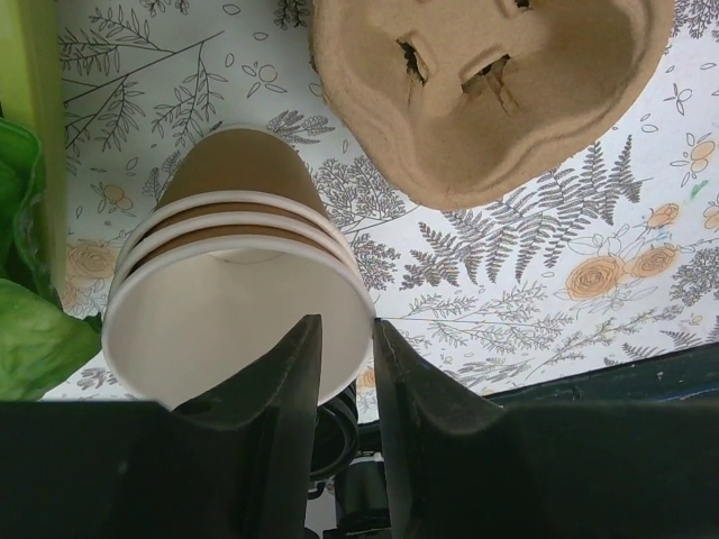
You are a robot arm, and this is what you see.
Quick one: depth of the surface at (521, 311)?
Approx. 0.323 meters

need distance the surface at (264, 384) to the surface at (511, 138)
Approx. 0.135 meters

distance from camera to the surface at (511, 138)?
Approx. 0.169 meters

distance from camera to the surface at (497, 151)?
Approx. 0.173 meters

I'd like to know which is nearer the camera: the surface at (147, 240) or the surface at (264, 384).
The surface at (264, 384)

If I'm looking through this camera, how far away is the surface at (401, 282)?
Approx. 0.294 meters

Is the surface at (225, 349) less than 0.3 meters out from the lens? Return a boolean.
True

Kindly provide the distance between the surface at (521, 311) and the surface at (497, 151).
Approx. 0.181 meters

